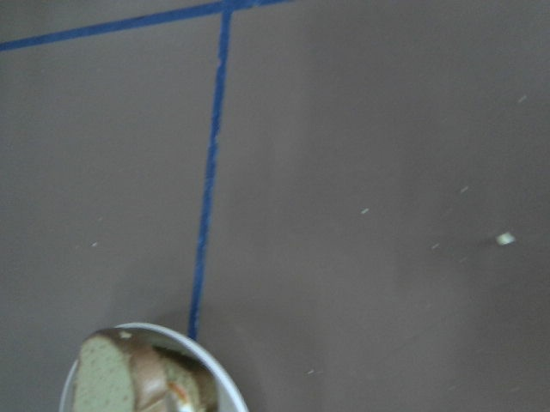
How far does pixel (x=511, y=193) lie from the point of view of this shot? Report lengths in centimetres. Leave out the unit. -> 22.8
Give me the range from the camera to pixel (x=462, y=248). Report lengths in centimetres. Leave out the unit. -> 23.8
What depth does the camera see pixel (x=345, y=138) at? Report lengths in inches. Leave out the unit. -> 10.8
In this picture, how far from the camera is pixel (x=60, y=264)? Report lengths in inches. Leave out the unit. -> 15.8
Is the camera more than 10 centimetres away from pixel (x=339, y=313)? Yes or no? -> Yes
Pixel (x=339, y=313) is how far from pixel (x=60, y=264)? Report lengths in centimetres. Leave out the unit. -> 29.2
